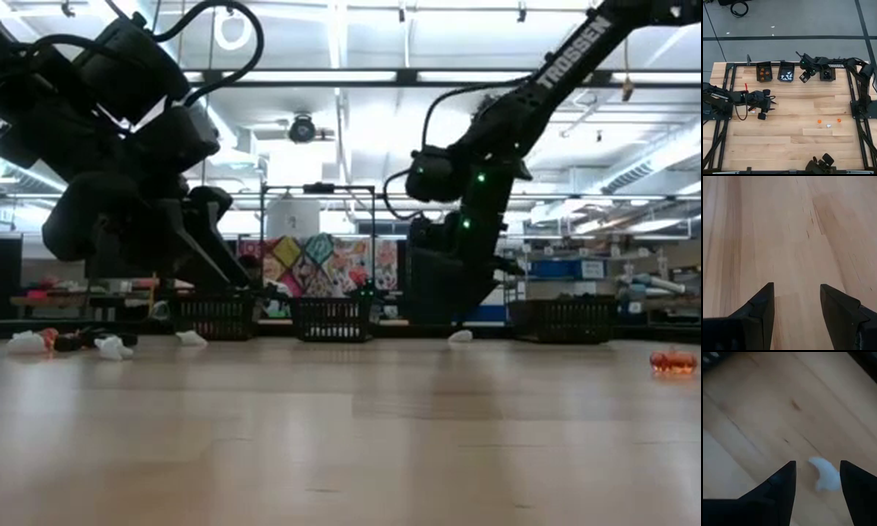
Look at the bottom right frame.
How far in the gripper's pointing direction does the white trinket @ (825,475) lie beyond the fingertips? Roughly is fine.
2 centimetres
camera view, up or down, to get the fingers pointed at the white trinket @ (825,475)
Down
